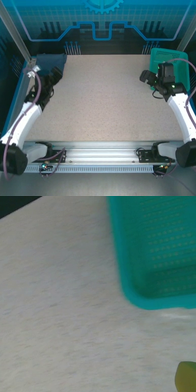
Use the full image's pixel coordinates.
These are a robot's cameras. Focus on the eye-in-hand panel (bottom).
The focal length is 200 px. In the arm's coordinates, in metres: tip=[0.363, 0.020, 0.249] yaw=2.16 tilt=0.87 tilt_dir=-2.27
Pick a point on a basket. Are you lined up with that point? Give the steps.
Basket: pixel (174, 240)
Spot straight below the gripper: (125, 373)
Error right in the picture ≈ 0.103 m
Error up in the picture ≈ 0.207 m
Picture right, in the arm's axes = (cos(yaw), sin(yaw)) = (cos(2.16), sin(2.16)) = (-0.556, 0.831)
Picture up, in the arm's axes = (-sin(yaw), cos(yaw)) = (-0.831, -0.556)
Move = error right × picture right + error up × picture up = 0.103 × (-0.556, 0.831) + 0.207 × (-0.831, -0.556) = (-0.229, -0.029) m
Target = tip + move = (0.363, 0.020) + (-0.229, -0.029) = (0.134, -0.009) m
Length of the move = √((-0.229)² + (-0.029)²) = 0.231 m
Lined up (within 0.02 m)? 0.231 ≥ 0.02, so no
